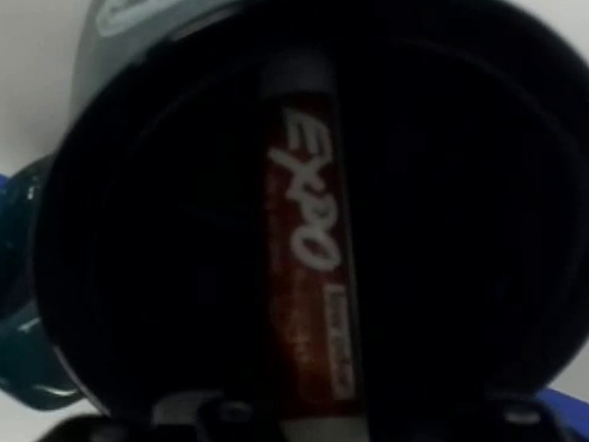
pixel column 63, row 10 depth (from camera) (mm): 210
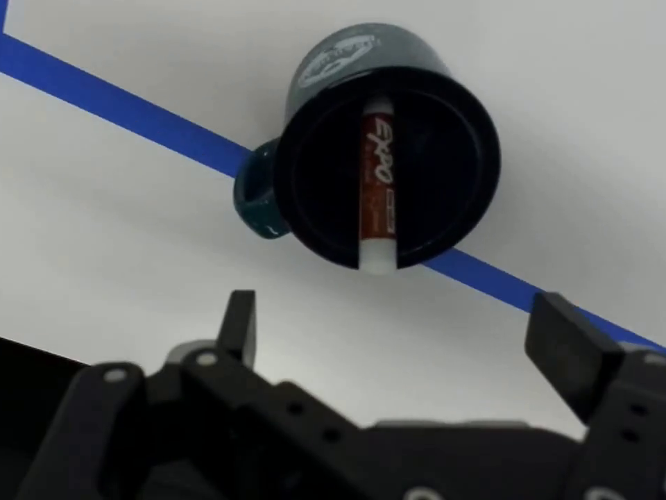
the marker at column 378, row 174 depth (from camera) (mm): 249
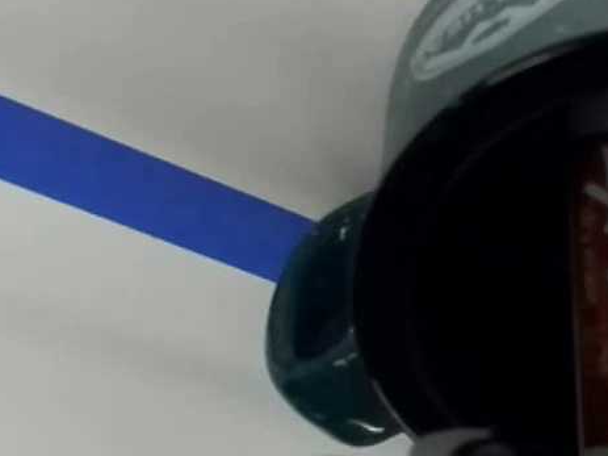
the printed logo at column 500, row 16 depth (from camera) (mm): 175
